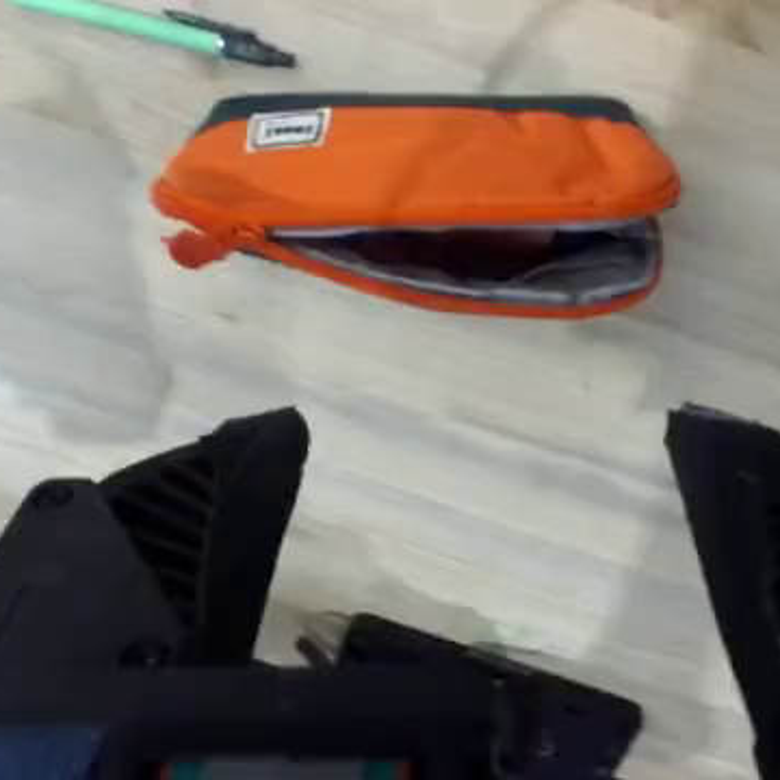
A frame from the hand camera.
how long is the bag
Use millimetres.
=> Around 222mm, longest side.
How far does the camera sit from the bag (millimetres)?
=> Maybe 309mm.
